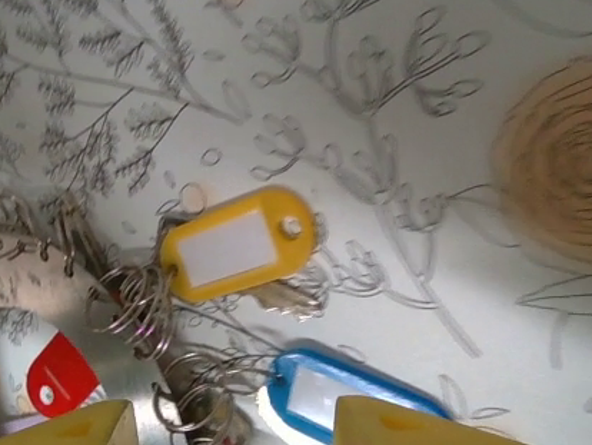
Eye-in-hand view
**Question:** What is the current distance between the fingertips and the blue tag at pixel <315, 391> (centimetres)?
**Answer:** 5.4

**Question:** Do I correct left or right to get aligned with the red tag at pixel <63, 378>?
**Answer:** left

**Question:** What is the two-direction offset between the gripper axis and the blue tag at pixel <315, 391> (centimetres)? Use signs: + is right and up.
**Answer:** [2.1, -3.0]

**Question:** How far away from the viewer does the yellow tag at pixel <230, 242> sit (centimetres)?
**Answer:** 15.0

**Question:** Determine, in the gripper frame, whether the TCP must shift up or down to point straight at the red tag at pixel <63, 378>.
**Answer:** down

